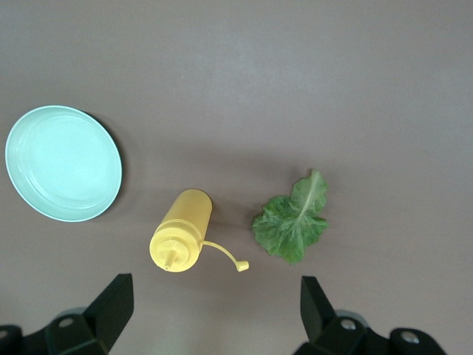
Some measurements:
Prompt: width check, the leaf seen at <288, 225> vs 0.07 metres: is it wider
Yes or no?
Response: yes

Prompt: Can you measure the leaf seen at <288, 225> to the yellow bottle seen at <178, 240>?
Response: approximately 21.7 centimetres

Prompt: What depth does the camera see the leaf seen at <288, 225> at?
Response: approximately 49.1 centimetres

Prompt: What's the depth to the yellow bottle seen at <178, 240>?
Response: approximately 34.2 centimetres

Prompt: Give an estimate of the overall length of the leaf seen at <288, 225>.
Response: approximately 15.2 centimetres

